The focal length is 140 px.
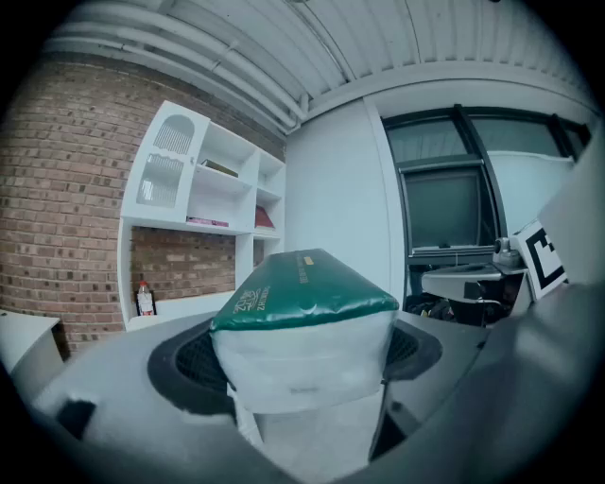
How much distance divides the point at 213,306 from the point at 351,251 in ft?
3.663

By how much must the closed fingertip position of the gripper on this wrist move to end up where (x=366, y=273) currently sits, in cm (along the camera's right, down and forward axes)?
(48.9, 20.1, 93.7)

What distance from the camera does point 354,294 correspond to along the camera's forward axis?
68 millimetres

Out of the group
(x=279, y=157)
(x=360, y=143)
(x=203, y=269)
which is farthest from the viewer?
(x=279, y=157)

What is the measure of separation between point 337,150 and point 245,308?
154.4cm

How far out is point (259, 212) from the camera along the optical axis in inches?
44.28

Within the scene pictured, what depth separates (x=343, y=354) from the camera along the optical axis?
62 mm

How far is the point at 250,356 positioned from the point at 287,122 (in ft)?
5.961

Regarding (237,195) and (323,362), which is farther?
(237,195)

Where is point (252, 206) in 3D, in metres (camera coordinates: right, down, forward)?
(-0.333, -0.233, 0.911)

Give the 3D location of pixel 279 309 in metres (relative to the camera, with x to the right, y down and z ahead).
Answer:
(-0.011, 0.034, 0.065)

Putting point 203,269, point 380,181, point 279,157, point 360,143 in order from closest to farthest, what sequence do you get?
point 203,269 → point 380,181 → point 360,143 → point 279,157

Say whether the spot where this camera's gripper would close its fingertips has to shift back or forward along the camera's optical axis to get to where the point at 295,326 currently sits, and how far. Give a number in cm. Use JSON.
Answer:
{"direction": "back", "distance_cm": 5.0}

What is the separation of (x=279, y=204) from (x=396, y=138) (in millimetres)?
1549

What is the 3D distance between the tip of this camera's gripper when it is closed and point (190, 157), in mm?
878

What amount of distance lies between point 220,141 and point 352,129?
47.01 inches

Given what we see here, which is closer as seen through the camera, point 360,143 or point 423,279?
point 423,279

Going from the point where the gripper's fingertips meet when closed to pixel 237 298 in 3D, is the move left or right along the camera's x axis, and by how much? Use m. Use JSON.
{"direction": "left", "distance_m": 0.049}

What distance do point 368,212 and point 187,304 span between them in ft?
4.771

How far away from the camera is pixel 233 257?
1.089 meters

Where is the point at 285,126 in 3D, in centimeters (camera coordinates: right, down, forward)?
(-19.1, -131.5, 136.3)

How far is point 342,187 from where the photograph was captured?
1.201 metres

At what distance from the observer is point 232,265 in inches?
42.50

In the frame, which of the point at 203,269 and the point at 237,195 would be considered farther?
the point at 237,195

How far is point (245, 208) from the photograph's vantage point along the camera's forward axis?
94.8cm

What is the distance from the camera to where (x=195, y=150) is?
0.571 m

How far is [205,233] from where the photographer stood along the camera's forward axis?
0.919 meters
